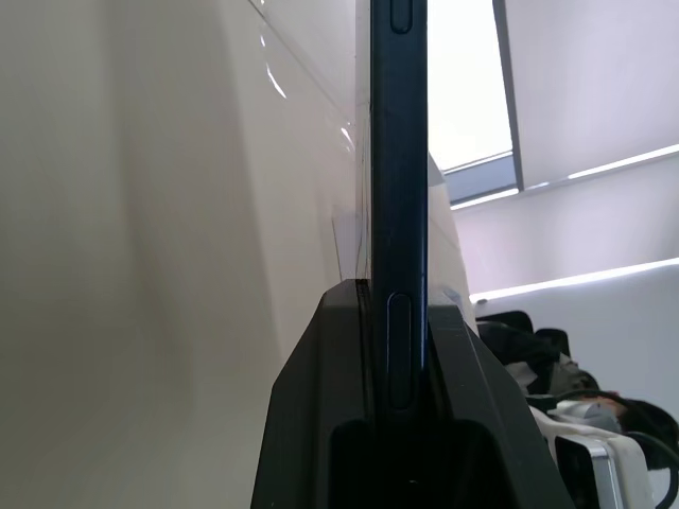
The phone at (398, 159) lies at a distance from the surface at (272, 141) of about 17 centimeters.
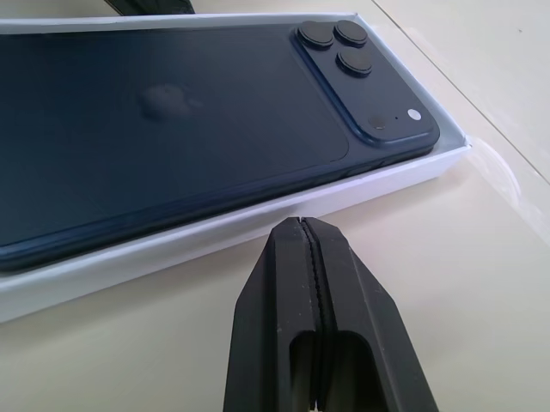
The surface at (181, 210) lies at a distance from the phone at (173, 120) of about 3 centimeters.
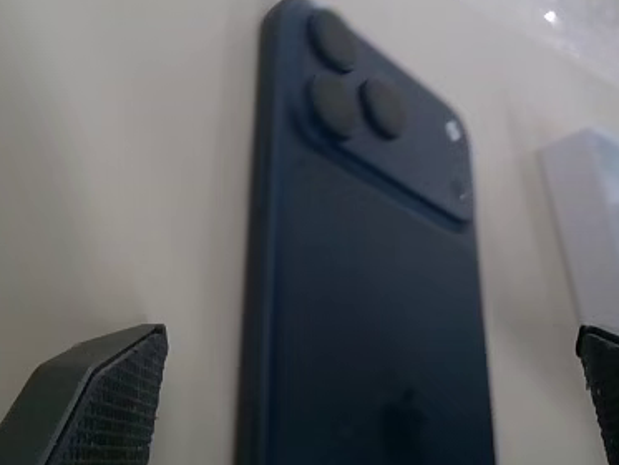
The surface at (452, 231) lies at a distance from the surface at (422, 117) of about 3 centimeters.
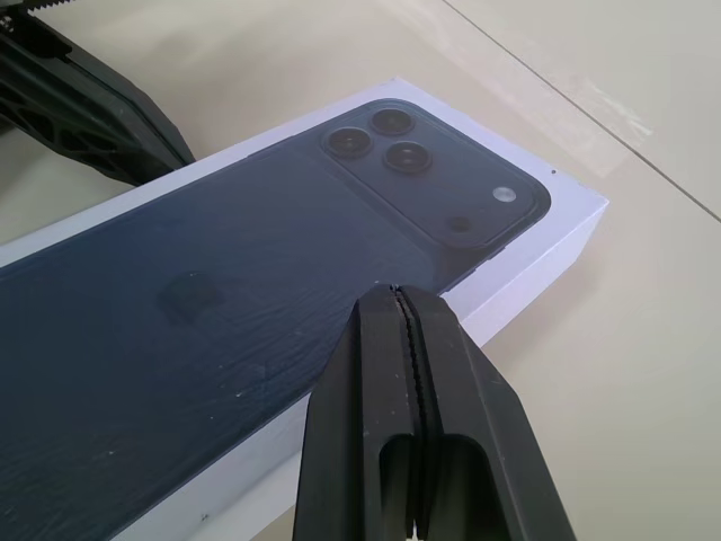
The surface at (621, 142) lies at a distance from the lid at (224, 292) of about 21 centimeters.
